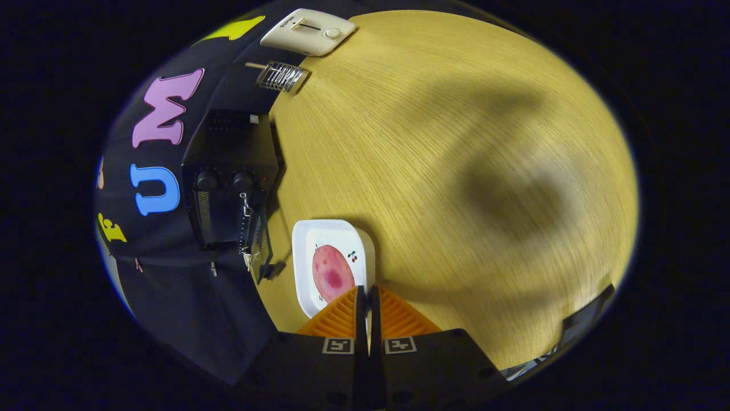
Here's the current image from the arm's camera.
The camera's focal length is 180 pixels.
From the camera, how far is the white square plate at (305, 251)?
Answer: The depth is 23.0 centimeters.
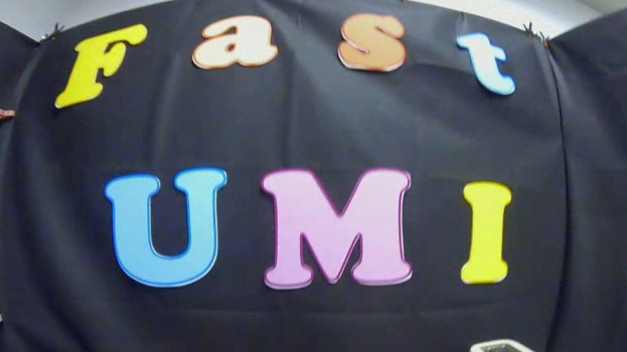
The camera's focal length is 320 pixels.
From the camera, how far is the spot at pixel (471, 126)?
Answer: The depth is 87.3 centimeters.
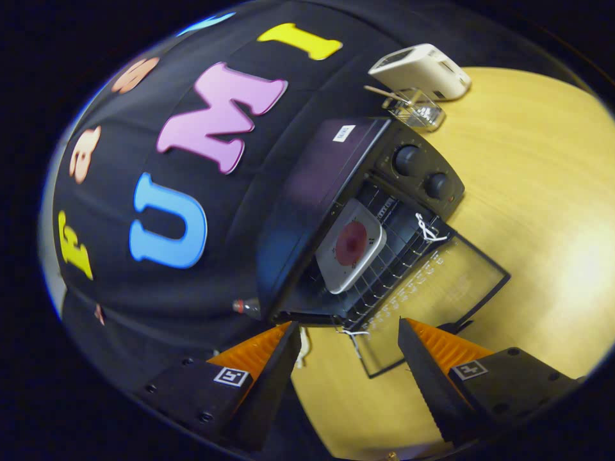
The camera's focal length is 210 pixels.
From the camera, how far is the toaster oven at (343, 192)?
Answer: The depth is 18.4 centimeters.
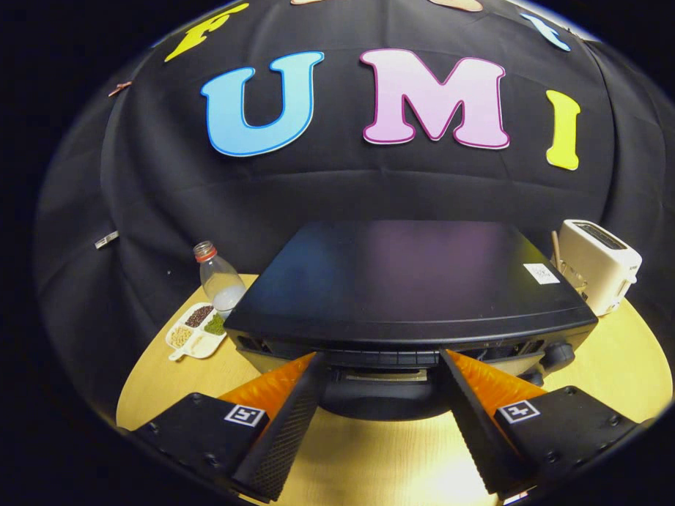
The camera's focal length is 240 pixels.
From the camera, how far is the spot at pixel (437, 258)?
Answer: The depth is 23.3 centimeters.
